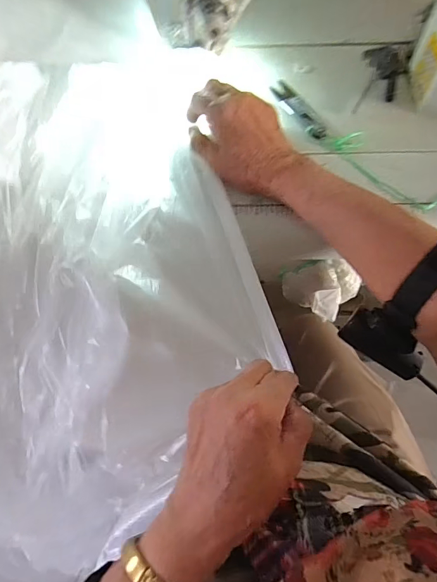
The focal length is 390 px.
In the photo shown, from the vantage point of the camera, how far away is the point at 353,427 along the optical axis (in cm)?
42.8

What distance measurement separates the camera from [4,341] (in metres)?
0.350

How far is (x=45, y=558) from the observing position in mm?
375

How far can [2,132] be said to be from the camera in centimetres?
33.9

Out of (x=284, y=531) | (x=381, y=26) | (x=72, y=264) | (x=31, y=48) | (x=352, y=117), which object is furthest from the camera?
(x=381, y=26)

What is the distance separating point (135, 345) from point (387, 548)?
21.6 cm

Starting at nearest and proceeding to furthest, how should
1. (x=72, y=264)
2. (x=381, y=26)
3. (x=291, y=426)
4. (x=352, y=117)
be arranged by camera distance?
(x=291, y=426), (x=72, y=264), (x=352, y=117), (x=381, y=26)

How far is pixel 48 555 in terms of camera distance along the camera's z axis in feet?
1.225

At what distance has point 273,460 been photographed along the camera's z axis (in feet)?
0.758

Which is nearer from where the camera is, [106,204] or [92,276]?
[92,276]

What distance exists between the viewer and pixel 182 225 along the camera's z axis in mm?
368

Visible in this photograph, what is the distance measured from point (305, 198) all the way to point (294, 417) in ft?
0.612

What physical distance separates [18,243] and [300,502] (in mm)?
312

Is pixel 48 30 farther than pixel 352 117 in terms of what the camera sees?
No

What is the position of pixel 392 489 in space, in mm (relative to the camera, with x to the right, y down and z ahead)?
(164, 188, 369)

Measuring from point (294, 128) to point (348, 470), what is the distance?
35.2 cm

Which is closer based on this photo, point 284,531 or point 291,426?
point 291,426

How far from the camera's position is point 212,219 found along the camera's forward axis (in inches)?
14.50

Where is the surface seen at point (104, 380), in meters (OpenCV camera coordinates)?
(-0.090, 0.070, 0.307)

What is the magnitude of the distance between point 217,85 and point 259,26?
0.181 metres

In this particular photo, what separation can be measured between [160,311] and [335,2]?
1.433ft

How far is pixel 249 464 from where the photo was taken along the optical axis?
22.6cm

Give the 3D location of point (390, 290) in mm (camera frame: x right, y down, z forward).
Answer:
(134, -1, 305)
